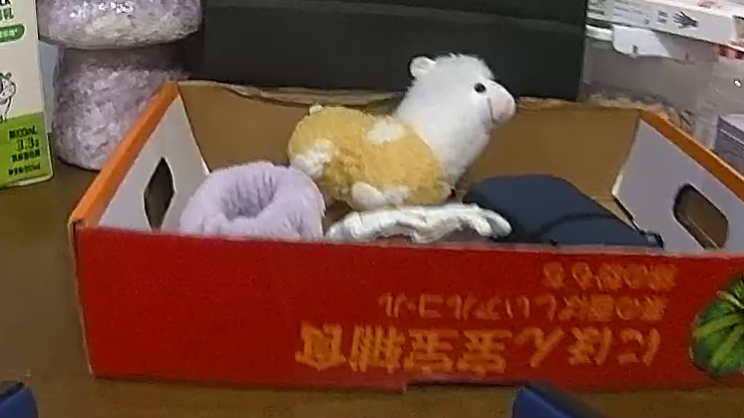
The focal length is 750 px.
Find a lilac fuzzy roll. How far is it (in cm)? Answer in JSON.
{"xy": [249, 203], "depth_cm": 36.2}
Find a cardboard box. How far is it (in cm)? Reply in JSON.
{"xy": [438, 317], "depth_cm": 28.2}
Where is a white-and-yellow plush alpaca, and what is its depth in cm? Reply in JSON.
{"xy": [404, 138], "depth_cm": 41.4}
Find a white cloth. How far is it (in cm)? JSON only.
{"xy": [418, 224], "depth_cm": 28.3}
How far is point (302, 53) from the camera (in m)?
0.485
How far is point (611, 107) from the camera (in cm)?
47.3
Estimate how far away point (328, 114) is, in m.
0.450
